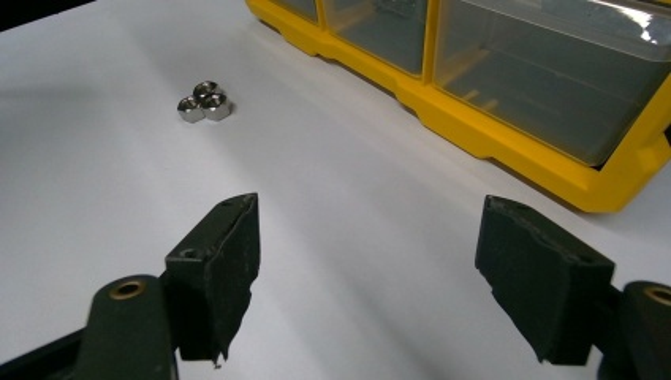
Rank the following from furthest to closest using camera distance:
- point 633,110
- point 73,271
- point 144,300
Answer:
point 73,271 → point 633,110 → point 144,300

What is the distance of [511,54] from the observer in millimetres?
183

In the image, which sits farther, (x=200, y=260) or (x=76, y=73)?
(x=76, y=73)

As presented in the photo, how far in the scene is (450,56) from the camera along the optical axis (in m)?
0.215

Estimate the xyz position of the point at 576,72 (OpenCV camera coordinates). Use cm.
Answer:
(11.5, -5.6, 16.3)

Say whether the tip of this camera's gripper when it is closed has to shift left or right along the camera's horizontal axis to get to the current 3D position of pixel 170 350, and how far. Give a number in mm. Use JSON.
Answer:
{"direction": "left", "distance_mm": 33}

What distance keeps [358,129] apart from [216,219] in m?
0.189

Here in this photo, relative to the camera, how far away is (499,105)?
20.7 centimetres

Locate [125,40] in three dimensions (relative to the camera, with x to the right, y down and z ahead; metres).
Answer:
(-0.255, -0.182, 0.415)

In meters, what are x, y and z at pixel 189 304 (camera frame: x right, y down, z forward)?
(-0.029, 0.022, 0.067)

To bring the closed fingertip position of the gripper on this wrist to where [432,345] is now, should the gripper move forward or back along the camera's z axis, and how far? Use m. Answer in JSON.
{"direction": "forward", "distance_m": 0.046}

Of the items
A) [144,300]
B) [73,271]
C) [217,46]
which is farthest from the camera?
[217,46]

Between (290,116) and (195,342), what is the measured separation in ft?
0.752

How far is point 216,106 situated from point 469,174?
7.90 inches

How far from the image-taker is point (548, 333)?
0.072 meters

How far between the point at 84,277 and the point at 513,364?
0.790 ft

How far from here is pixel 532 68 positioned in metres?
0.179

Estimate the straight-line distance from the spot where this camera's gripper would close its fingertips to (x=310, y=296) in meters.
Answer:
0.088

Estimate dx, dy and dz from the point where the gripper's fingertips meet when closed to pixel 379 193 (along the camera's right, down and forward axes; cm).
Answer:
(1.8, -0.4, 10.5)

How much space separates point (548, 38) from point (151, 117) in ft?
0.995

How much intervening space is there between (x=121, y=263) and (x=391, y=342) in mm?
170

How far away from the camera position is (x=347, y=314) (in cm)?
17.3

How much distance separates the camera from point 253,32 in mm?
382

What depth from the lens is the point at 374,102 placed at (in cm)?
27.6

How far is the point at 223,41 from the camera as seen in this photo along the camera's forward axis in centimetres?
37.8

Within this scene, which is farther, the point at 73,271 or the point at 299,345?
the point at 73,271

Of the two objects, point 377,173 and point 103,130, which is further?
point 103,130
